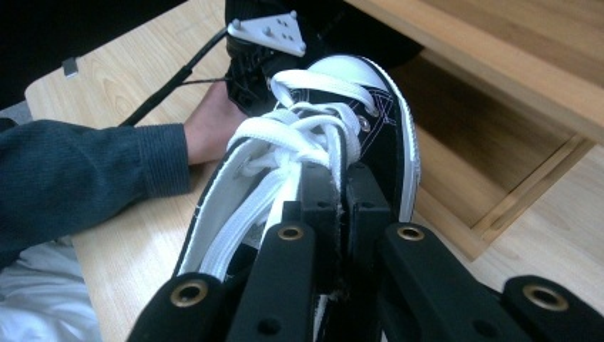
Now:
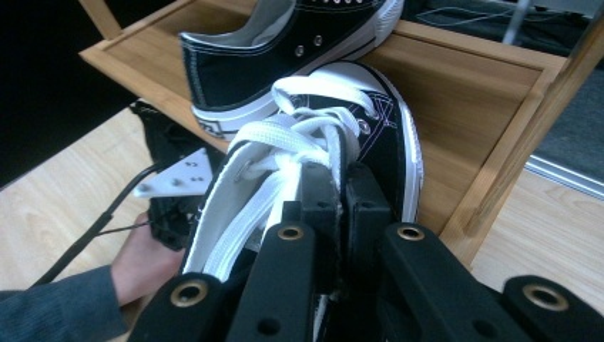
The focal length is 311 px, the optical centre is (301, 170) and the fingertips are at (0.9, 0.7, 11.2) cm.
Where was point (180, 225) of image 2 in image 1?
[259, 91]
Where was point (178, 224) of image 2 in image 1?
[258, 88]
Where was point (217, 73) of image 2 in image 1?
out of view
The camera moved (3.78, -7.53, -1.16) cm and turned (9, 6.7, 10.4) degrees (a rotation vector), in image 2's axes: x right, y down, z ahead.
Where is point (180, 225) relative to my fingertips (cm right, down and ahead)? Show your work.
Match in image 1: (259, 91)
Lens distortion: small
With the camera's turn undone = (259, 91) rotated by (-9, -6.7, -10.4) degrees = (214, 152)
Disparity in y = 152 − 225 = -73 px
Pixels from centre = 152 − 170 = -18 px
Depth = (focal length × move down − pixels from centre × move ahead) ÷ disparity = (311 × (-7.53) − (-18) × (-1.16)) ÷ (-73) = (-2341.83 − 20.88) ÷ (-73) = -2362.71 ÷ (-73) = 32.4 cm
Right of the camera ≈ -12.7 cm
Down from the camera ≈ 5.8 cm
Offset = (right, down, depth) − fingertips = (-12.7, 5.8, 32.4) − (0.9, 0.7, 11.2) = (-13.6, 5.1, 21.2) cm
Between the fingers? no
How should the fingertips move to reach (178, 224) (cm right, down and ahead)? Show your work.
Match in image 1: (258, 88)
Lens distortion: small
With the camera's turn undone = (258, 88) rotated by (-9, -6.7, -10.4) degrees = (212, 149)
Disparity in y = 149 − 224 = -75 px
Pixels from centre = 149 − 170 = -21 px
Depth = (focal length × move down − pixels from centre × move ahead) ÷ disparity = (311 × (-7.53) − (-21) × (-1.16)) ÷ (-75) = (-2341.83 − 24.36) ÷ (-75) = -2366.19 ÷ (-75) = 31.5 cm
Right of the camera = (x − centre x) × depth ÷ focal length = (178 − 301) × 31.5 ÷ 311 = -12.5 cm
Down from the camera = (y − centre y) × depth ÷ focal length = (224 − 170) × 31.5 ÷ 311 = 5.5 cm
Offset = (right, down, depth) − fingertips = (-12.5, 5.5, 31.5) − (0.9, 0.7, 11.2) = (-13.4, 4.8, 20.3) cm
Between the fingers? no
